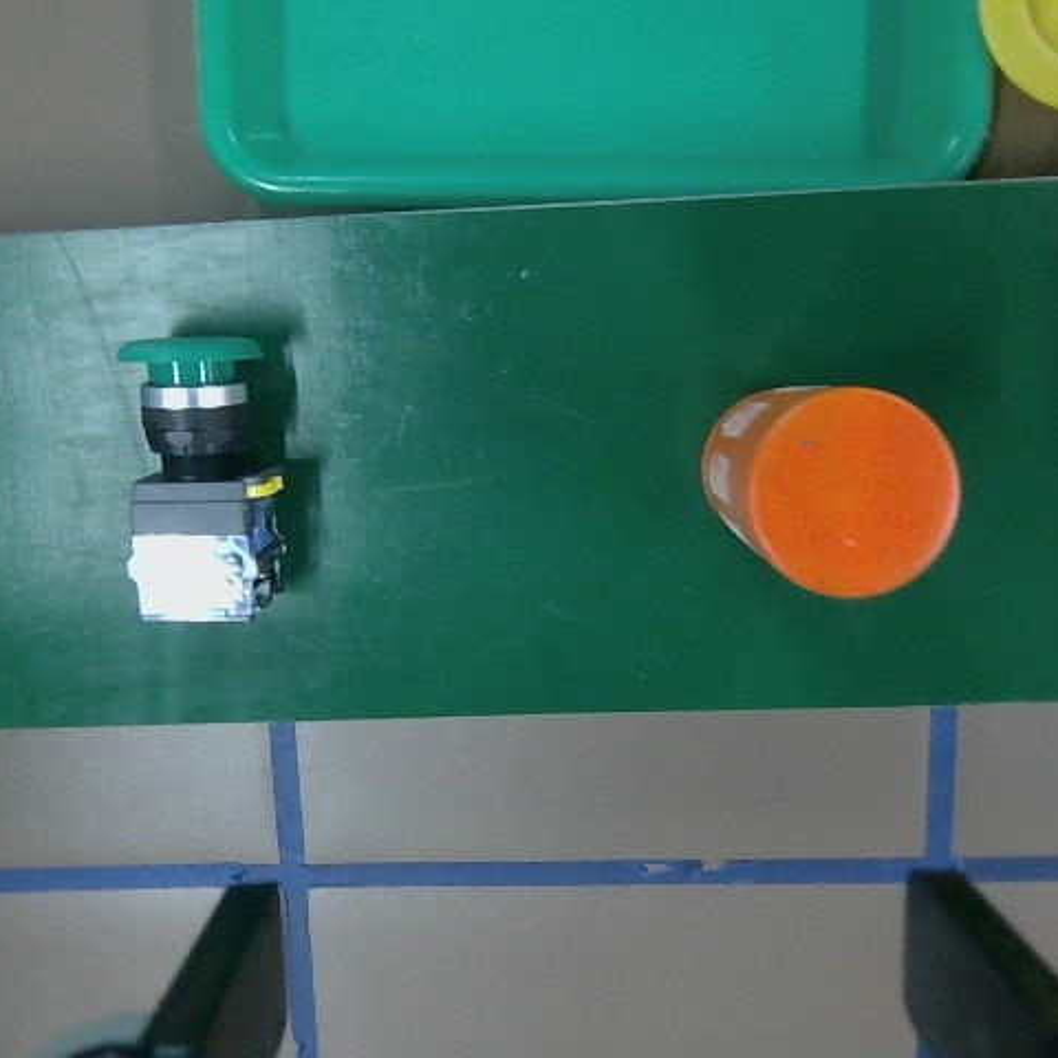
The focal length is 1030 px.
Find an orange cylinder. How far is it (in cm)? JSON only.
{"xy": [834, 490], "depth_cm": 21.7}
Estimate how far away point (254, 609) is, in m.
0.28
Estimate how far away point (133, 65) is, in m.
0.36
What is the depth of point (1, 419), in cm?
30.5
